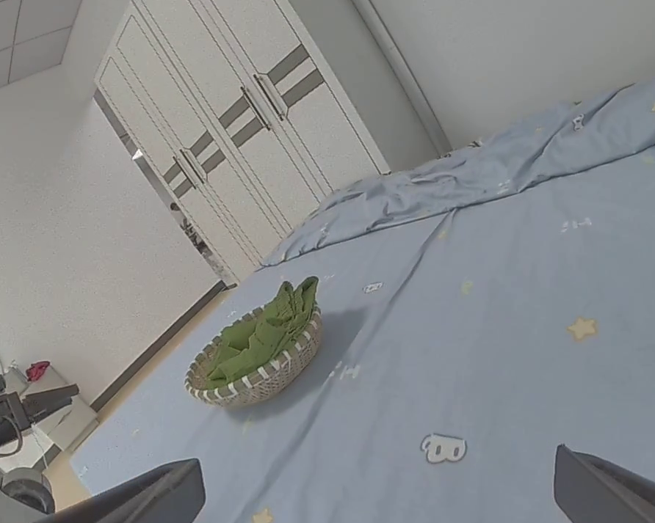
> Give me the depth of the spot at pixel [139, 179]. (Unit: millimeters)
3616 millimeters
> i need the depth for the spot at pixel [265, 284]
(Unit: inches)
50.5 inches
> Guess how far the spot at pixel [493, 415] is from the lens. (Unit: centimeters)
33.7 centimeters
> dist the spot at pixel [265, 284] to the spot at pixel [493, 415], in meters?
1.019 meters
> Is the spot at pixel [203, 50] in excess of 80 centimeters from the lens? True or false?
true
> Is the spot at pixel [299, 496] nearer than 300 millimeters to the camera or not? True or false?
false
